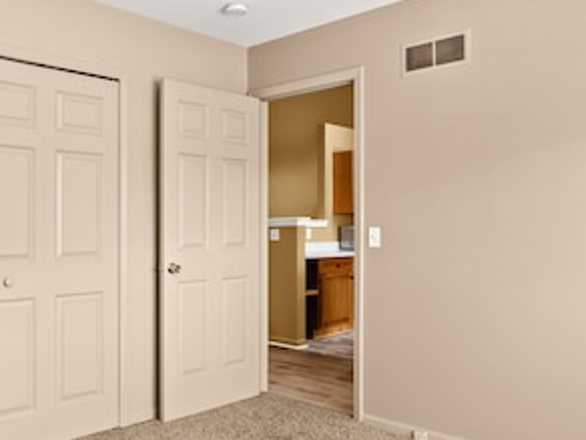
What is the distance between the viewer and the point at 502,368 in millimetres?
3228

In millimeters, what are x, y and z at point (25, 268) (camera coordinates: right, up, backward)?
(-1432, -258, -3160)

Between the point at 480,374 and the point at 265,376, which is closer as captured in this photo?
the point at 480,374

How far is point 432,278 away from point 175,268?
1541 millimetres

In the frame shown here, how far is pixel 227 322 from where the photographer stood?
13.6 feet

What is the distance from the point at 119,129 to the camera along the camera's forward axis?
141 inches

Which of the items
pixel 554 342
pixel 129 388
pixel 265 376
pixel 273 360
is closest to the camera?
pixel 554 342

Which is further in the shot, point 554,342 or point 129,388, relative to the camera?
point 129,388

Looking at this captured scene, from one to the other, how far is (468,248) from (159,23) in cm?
233

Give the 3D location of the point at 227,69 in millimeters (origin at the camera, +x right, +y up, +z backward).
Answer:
(-474, 1067, -4347)

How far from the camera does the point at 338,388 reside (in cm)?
455

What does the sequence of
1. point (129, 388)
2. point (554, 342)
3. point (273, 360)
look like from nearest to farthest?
point (554, 342) < point (129, 388) < point (273, 360)

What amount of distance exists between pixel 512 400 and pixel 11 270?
8.77 feet

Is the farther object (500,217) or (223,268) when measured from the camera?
(223,268)

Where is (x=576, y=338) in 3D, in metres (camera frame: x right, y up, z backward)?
(1.33, -0.56, -3.00)

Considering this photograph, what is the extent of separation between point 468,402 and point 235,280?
1.68 metres

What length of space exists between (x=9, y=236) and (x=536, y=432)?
9.36ft

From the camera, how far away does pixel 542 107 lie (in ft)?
10.2

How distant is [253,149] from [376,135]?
38.6 inches

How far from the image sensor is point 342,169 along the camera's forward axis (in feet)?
23.0

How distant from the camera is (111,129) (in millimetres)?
3553

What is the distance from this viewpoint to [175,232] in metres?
3.81

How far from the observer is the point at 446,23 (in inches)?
136
